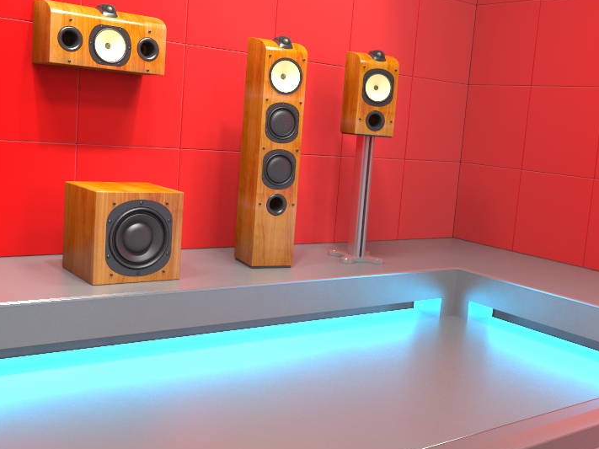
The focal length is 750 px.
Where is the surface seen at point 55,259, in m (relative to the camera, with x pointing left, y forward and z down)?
(1.06, 3.31, 0.15)

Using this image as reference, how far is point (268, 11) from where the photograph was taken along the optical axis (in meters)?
3.84

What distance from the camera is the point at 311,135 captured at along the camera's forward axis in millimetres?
4115

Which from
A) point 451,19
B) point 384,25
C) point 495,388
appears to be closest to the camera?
point 495,388

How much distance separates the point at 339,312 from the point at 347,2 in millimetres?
1724

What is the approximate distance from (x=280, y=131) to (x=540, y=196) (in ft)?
5.92

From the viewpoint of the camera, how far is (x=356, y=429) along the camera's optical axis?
2.32m

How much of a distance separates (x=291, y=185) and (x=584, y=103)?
1.81 metres

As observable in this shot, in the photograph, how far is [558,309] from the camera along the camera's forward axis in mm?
3310

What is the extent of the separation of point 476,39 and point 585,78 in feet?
2.85

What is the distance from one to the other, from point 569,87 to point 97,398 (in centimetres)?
307

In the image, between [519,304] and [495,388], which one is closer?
[495,388]

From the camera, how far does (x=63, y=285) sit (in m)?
2.87

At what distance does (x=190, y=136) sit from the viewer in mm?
3701

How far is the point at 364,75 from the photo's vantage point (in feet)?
11.8

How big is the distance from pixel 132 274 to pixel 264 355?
61 centimetres

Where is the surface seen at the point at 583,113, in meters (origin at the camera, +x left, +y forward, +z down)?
(-1.58, 4.08, -0.62)

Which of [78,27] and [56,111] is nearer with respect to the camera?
[78,27]

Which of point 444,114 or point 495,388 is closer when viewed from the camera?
point 495,388

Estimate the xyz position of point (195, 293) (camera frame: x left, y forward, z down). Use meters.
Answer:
(0.40, 2.95, 0.27)

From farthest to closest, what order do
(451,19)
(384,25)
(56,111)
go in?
(451,19) → (384,25) → (56,111)

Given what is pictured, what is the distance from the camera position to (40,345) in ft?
9.30

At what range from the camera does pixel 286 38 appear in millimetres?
3330
